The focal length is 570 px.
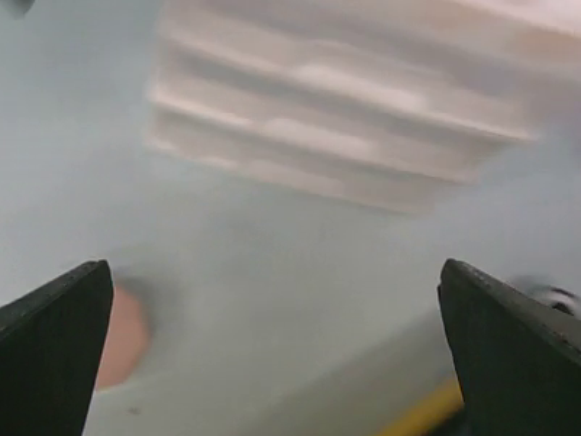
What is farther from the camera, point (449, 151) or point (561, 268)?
point (561, 268)

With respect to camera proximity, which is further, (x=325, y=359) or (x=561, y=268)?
(x=561, y=268)

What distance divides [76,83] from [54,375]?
1.175ft

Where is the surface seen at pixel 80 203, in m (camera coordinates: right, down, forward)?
(-0.147, -0.010, 0.393)

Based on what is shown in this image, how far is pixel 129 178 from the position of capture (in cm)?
40.9

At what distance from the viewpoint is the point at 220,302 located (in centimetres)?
39.8

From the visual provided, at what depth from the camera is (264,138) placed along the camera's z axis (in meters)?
0.383

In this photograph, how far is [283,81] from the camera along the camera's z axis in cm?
32.5

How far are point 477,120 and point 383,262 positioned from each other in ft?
0.485

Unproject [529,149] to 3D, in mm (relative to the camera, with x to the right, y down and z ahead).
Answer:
(224, -64, 533)

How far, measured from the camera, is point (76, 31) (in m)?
0.438

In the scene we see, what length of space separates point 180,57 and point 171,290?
15.8 centimetres

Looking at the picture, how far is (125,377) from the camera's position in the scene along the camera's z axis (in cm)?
35.7

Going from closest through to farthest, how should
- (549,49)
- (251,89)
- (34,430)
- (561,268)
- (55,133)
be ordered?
(34,430)
(549,49)
(251,89)
(55,133)
(561,268)

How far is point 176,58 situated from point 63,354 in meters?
0.246

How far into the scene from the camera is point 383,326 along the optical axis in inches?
16.79

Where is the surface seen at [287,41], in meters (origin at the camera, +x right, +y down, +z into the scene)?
(-0.002, -0.092, 0.293)

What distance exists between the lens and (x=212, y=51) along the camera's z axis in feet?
1.009

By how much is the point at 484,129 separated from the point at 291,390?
21.2 cm

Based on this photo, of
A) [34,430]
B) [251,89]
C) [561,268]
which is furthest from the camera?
[561,268]

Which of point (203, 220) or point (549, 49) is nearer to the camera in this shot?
point (549, 49)

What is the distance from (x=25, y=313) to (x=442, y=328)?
0.381m

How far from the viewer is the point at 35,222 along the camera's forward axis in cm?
37.9
